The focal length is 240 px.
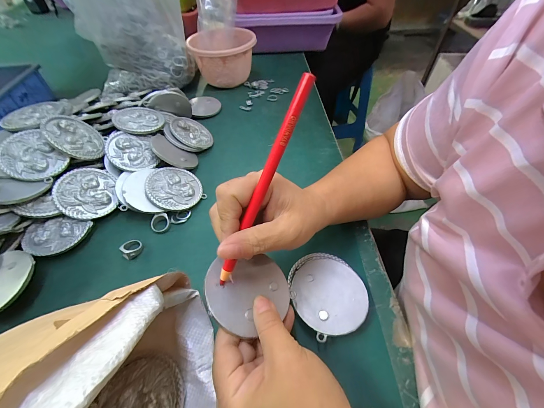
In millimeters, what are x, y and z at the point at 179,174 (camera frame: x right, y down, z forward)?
(-138, -44, 363)

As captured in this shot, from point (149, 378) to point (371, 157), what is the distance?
1.047 ft

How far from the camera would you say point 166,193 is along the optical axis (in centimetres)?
33.2

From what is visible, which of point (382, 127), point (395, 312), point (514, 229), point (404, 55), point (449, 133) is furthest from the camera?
point (404, 55)

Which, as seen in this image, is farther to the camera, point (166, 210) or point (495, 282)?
point (166, 210)

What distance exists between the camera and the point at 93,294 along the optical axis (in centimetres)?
27.8

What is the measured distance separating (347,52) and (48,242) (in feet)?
3.213

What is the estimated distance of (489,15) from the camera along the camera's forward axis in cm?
100.3

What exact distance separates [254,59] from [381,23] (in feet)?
1.651

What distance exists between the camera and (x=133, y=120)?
385 mm

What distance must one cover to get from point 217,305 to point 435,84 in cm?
166.7

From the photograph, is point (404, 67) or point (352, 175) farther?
point (404, 67)

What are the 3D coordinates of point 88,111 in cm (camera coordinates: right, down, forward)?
(-30.4, -15.4, 40.3)

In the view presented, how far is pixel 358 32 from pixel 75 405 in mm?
1014

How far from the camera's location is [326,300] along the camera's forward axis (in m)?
0.240

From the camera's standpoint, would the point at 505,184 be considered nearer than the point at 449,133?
Yes

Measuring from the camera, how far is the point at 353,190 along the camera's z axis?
0.866 feet

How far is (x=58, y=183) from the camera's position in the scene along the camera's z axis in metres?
0.318

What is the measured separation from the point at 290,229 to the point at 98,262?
26.1 centimetres

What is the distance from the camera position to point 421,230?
0.220 m

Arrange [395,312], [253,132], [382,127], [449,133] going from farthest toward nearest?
[382,127]
[253,132]
[395,312]
[449,133]

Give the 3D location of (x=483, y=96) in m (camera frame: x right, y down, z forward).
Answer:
(0.143, -0.073, 0.165)

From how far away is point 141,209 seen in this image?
0.316 meters
